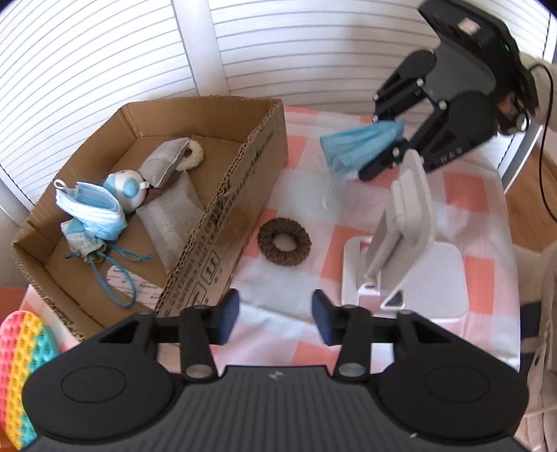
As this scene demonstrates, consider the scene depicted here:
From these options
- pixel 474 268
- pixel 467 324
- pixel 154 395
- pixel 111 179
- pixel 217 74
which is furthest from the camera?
pixel 217 74

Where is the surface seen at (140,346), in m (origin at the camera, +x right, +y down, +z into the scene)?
(-0.040, 0.034, 0.065)

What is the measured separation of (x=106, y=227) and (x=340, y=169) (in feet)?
0.718

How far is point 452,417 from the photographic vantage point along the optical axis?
35 mm

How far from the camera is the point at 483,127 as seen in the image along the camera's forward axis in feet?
0.434

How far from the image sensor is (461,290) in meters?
0.179

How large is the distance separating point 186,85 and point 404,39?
39.7cm

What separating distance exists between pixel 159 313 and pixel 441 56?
301mm

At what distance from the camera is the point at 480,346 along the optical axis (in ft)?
0.495

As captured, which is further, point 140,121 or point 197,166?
point 140,121

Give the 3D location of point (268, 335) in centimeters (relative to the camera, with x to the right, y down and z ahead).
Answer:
(-0.5, 7.8, 18.8)

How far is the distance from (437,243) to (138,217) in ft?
0.966

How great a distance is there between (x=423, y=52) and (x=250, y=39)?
0.260 metres

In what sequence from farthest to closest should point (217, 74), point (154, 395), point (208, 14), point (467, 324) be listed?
point (217, 74), point (208, 14), point (467, 324), point (154, 395)

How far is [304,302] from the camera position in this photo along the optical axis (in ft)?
0.654

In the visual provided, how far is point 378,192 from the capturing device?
24.8 centimetres

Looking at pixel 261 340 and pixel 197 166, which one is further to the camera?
pixel 197 166

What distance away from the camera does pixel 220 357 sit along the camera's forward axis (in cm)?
18.1

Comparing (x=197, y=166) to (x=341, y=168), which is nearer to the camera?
(x=341, y=168)

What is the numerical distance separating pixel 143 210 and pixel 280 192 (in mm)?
140

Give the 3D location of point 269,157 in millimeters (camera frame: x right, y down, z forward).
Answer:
(-5, -68, 225)

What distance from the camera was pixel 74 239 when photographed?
21.0cm

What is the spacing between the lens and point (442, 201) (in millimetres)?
232
